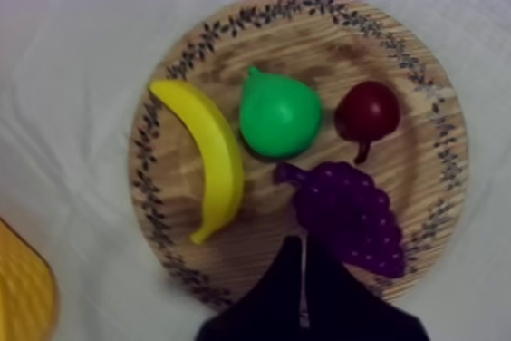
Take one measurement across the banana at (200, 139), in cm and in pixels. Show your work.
Physical span ≈ 13.3 cm
Endpoints: (184, 82), (224, 226)
Apparent span = √((224 − 184)² + (226 − 82)²) = 149 px
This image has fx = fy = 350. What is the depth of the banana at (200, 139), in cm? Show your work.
Distance from the camera = focal length × physical span / apparent span = 350 × 13.3 / 149 = 31.2 cm
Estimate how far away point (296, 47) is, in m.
0.318
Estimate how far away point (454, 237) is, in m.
0.309
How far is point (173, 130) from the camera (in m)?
0.324
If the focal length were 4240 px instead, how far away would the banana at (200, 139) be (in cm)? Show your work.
Distance from the camera = focal length × physical span / apparent span = 4240 × 13.3 / 149 = 378.5 cm
